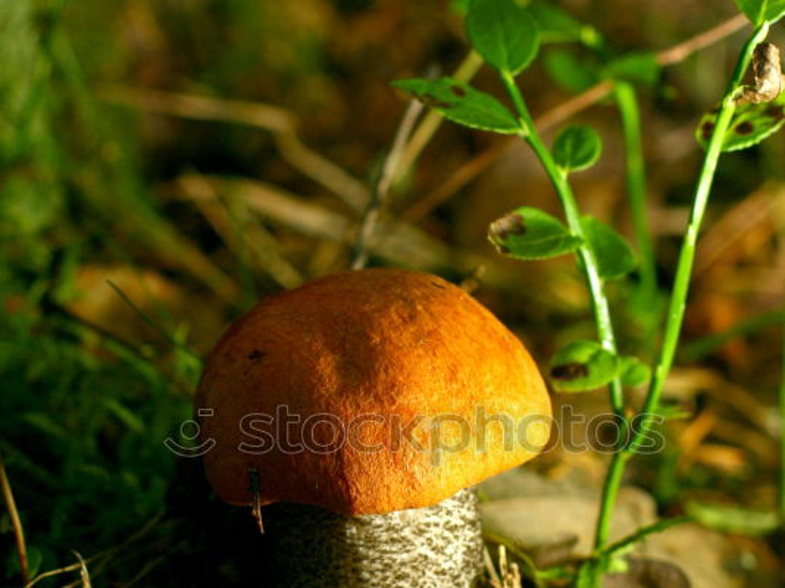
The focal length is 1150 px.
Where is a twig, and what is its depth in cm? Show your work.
Position in the image: (554, 121)
Endpoints: (404, 212), (743, 15)
Apparent size = √((743 − 404)² + (212 − 15)²) = 392 px
Real size ≈ 11.3 cm
Depth = focal length × real size ÷ apparent size = 1150 × 11.3 ÷ 392 = 33.2 cm
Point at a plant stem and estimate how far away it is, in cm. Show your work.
Position in the image: (678, 296)
Endpoints: (599, 547), (757, 27)
Apparent size = √((757 − 599)² + (547 − 27)²) = 543 px
Real size ≈ 11.5 cm
Depth = focal length × real size ÷ apparent size = 1150 × 11.5 ÷ 543 = 24.4 cm
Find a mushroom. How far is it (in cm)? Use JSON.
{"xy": [368, 460], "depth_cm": 21.5}
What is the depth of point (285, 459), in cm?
21.9
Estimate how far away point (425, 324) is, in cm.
22.4
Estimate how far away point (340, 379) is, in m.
0.216
